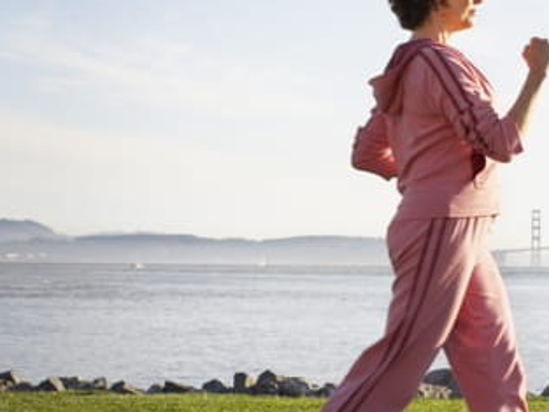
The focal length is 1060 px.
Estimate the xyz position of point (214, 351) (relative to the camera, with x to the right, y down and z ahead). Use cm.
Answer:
(-134, 330, 2416)

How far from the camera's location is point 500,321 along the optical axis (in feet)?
10.5

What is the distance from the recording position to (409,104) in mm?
3202

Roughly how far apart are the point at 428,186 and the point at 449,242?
0.19 meters

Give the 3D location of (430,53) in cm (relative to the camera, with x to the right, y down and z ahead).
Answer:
(47, -46, 315)

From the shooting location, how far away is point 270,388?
1287cm

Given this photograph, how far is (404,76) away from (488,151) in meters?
0.40

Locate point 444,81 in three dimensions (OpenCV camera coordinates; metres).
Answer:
(0.50, -0.37, 3.07)

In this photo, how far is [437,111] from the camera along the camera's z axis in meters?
3.11

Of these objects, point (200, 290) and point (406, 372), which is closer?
point (406, 372)

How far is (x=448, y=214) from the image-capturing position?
311 cm

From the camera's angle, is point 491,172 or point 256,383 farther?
point 256,383

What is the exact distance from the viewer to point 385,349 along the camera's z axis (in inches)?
125

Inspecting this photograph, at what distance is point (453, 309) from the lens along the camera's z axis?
3.15 metres

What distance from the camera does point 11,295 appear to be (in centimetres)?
5655

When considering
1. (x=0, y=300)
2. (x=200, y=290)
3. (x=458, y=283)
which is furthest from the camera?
(x=200, y=290)

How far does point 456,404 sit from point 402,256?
5.57 metres

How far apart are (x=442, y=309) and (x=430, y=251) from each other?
0.18 meters

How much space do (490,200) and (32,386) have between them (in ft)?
35.8

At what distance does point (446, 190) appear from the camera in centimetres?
314

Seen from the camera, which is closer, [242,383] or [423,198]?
[423,198]

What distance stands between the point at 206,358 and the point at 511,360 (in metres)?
19.6

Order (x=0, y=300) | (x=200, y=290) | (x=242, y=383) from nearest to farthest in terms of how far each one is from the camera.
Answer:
1. (x=242, y=383)
2. (x=0, y=300)
3. (x=200, y=290)
